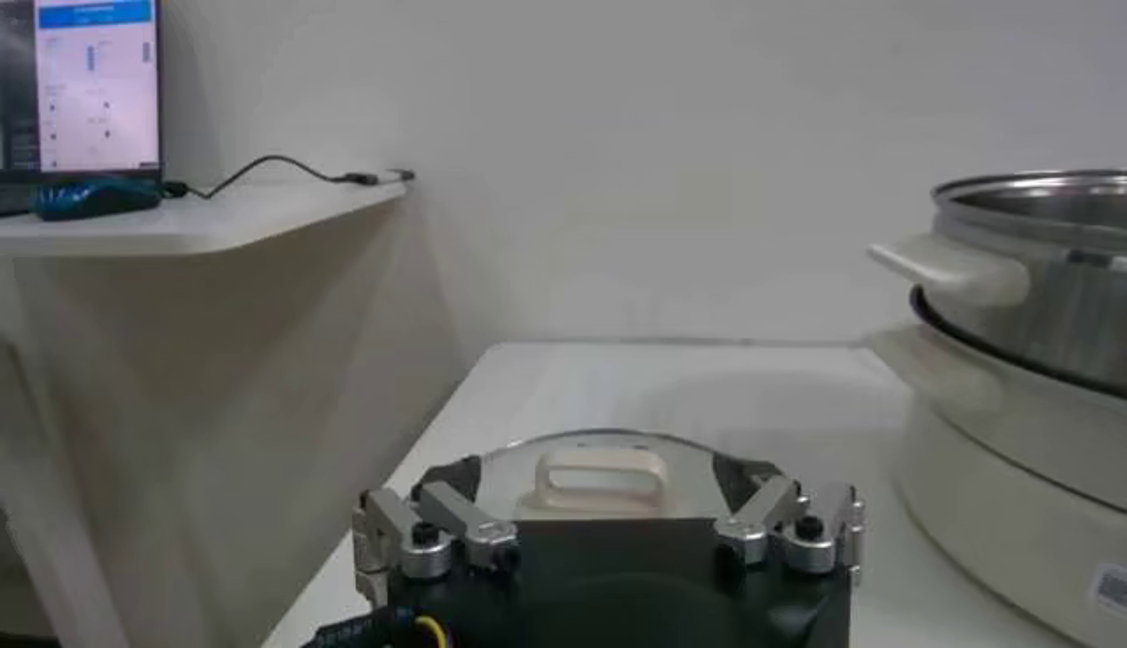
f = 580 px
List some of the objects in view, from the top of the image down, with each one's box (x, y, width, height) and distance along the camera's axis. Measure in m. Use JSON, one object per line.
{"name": "black cable", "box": [162, 155, 254, 46], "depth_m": 0.634}
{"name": "metal steamer basket", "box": [870, 169, 257, 227], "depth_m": 0.273}
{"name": "computer mouse", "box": [33, 178, 129, 44], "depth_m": 0.499}

